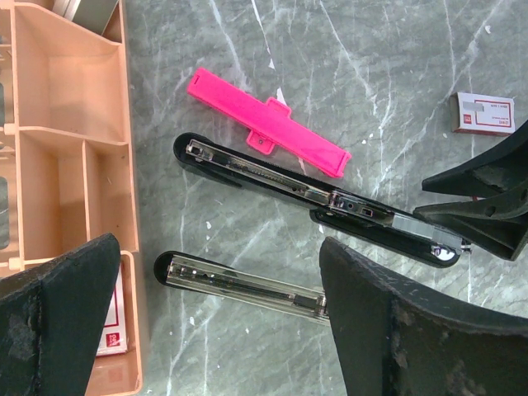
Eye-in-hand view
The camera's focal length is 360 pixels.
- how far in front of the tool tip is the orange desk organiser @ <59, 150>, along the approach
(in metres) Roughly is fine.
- I'd say 0.11 metres.
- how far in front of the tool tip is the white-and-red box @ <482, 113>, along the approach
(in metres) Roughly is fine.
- I'd say 0.22 metres.
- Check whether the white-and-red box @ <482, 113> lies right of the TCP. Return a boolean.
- True
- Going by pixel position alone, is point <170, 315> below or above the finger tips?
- In the 2D image, point <170, 315> is below the finger tips.
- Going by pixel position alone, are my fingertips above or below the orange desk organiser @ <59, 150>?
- In the picture, the fingertips are below the orange desk organiser @ <59, 150>.
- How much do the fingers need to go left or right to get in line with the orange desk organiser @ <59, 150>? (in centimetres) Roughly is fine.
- That's 12 centimetres left.
